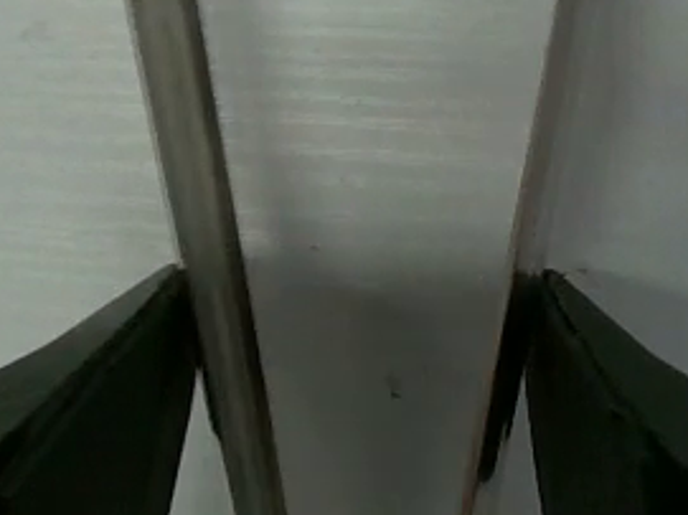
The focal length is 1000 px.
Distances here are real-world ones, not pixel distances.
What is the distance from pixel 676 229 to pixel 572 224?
0.62 inches

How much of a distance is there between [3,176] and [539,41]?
8.9cm

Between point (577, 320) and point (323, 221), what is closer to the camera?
point (577, 320)

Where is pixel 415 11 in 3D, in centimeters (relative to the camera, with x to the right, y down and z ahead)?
(1.1, -3.7, 14.7)

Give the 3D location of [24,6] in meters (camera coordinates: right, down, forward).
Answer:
(-0.050, -0.040, 0.156)

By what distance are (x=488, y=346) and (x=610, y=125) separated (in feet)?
0.132

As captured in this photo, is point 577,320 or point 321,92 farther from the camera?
point 321,92

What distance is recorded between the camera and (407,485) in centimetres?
16.9

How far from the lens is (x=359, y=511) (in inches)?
6.75

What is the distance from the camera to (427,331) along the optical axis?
161 millimetres

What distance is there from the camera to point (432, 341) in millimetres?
161

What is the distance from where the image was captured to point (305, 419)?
16.8 centimetres

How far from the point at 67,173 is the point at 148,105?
0.060 ft

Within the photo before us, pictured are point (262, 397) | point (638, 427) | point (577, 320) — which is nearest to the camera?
point (638, 427)

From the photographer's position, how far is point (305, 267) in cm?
16.0

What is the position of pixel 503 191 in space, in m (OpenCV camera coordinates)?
(0.025, -0.010, 0.151)

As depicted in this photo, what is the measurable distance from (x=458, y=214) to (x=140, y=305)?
0.051 meters

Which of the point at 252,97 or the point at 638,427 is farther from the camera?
the point at 252,97

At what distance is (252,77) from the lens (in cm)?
15.2

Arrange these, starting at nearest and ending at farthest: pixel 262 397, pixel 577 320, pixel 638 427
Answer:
pixel 638 427 < pixel 577 320 < pixel 262 397

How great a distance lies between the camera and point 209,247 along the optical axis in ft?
0.527

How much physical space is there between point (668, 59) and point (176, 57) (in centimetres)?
7.4

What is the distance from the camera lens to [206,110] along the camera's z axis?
15.5cm
